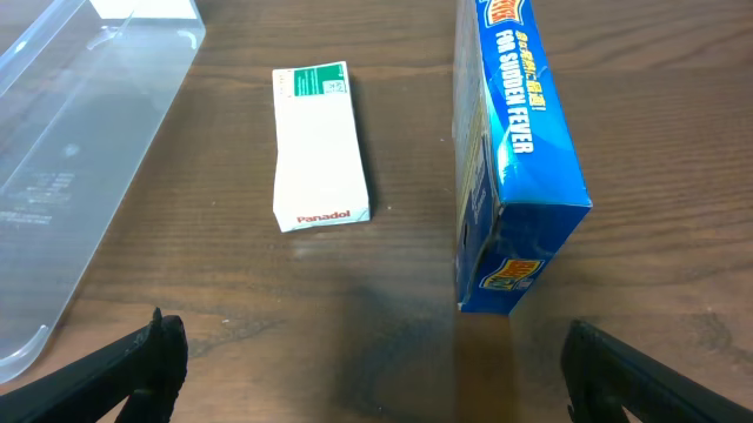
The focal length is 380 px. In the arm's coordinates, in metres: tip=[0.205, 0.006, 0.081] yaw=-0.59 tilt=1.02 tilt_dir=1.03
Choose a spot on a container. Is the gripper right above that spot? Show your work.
Container: pixel (98, 56)
Going straight down, the gripper lands at: (390, 400)
Offset right in the image: about -0.194 m
Offset up in the image: about 0.207 m
Image right, in the arm's axes = (cos(yaw), sin(yaw)) = (cos(-0.59), sin(-0.59)) = (0.831, -0.556)
Image up, in the arm's axes = (-sin(yaw), cos(yaw)) = (0.556, 0.831)
Move = offset right * image right + offset up * image up = -0.194 * (0.831, -0.556) + 0.207 * (0.556, 0.831) = (-0.046, 0.280) m
New position = tip + move = (0.205, 0.006) + (-0.046, 0.280) = (0.159, 0.286) m
Distance to move = sqrt((-0.046)^2 + 0.280^2) = 0.284 m
Lined up (within 0.02 m)? 0.284 >= 0.02, so no
